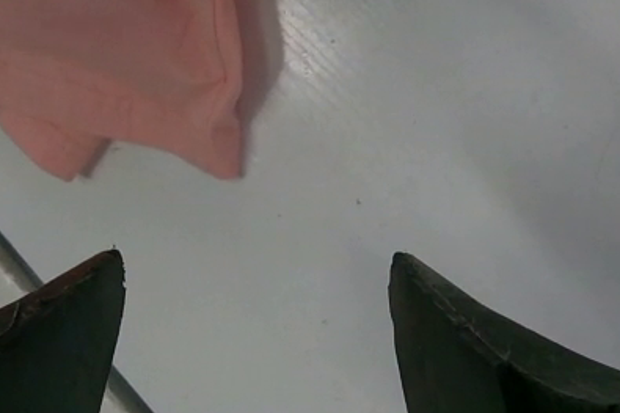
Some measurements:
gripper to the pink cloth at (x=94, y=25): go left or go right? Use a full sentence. Measured against the claw, the pink cloth lies left.
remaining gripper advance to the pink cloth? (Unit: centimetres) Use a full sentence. The fingertips would come level with the pink cloth after a forward move of 18.5 centimetres.
